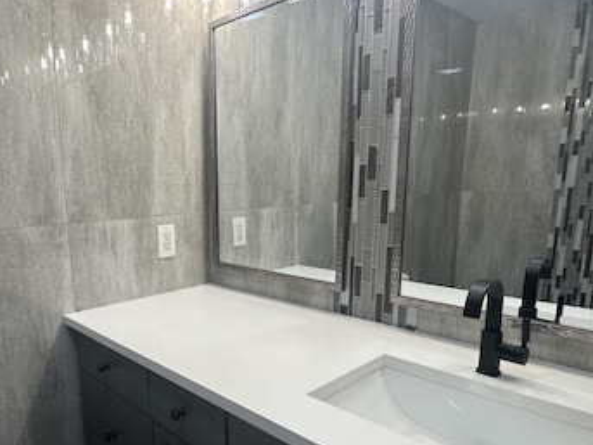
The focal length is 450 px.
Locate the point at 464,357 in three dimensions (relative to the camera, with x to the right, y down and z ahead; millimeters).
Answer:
(406, 348, 1178)

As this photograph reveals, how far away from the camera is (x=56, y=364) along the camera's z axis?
4.58 ft

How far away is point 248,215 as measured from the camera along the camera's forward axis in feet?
5.85

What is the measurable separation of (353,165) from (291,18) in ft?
1.88

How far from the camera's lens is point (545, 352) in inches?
45.7

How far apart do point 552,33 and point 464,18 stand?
21 centimetres

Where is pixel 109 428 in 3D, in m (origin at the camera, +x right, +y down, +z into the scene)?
(-0.62, 0.68, 1.33)

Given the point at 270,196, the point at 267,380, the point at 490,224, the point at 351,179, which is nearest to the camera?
the point at 267,380

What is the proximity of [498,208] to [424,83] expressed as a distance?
39 cm

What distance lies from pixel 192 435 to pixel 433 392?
0.59m

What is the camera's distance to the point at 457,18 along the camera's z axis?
129 centimetres

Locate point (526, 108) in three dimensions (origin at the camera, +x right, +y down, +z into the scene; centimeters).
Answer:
(51, -25, 117)

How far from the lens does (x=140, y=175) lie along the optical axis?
64.2 inches

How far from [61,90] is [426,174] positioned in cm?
115

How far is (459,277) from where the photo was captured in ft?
4.23

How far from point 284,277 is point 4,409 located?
3.47ft

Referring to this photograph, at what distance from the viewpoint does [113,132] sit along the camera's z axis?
1535 mm

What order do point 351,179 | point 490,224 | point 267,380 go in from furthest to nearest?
point 351,179 → point 490,224 → point 267,380

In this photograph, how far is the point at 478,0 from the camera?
1257 mm

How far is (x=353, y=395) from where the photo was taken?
3.55 feet

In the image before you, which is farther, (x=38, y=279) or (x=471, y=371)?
(x=38, y=279)

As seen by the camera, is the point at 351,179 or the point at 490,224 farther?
the point at 351,179

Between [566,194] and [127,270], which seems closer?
[566,194]
